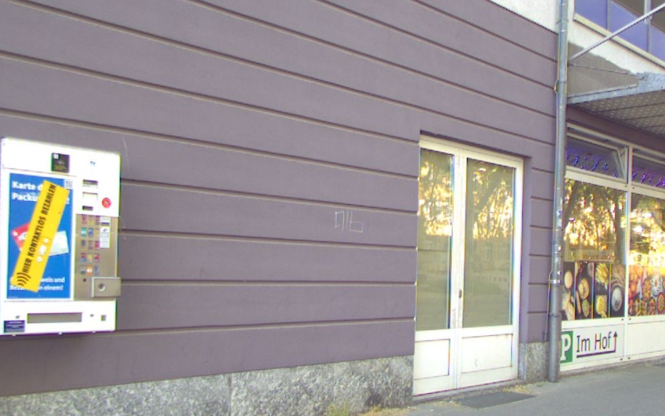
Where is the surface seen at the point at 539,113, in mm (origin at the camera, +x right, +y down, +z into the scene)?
(2322, -1009, 8055)

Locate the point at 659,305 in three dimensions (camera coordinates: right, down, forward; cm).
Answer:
(486, 139, 1045)

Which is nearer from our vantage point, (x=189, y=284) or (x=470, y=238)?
(x=189, y=284)

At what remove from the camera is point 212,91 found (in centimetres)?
508

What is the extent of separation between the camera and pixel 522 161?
7982 mm

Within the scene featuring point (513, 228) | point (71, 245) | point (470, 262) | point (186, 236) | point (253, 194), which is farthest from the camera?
point (513, 228)

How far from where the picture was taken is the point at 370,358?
238 inches

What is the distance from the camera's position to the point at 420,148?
6.54 meters

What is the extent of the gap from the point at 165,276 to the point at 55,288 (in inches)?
35.0

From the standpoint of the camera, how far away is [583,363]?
28.9 ft

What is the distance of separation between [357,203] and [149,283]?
205 cm

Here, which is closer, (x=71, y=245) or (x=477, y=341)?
(x=71, y=245)

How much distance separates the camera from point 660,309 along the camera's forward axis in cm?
1044

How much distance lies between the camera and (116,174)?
4261 mm

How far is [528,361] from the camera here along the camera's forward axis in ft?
25.6

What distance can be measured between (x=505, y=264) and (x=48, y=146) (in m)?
5.21

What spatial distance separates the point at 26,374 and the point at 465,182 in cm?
459

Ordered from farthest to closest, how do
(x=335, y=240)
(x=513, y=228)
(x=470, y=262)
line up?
1. (x=513, y=228)
2. (x=470, y=262)
3. (x=335, y=240)

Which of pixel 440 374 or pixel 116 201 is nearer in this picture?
pixel 116 201

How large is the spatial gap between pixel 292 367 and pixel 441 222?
2367mm

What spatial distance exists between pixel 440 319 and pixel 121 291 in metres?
3.69

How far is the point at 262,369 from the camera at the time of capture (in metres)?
5.29

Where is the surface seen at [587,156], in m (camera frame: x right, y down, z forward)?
(3.77, -0.73, 10.57)
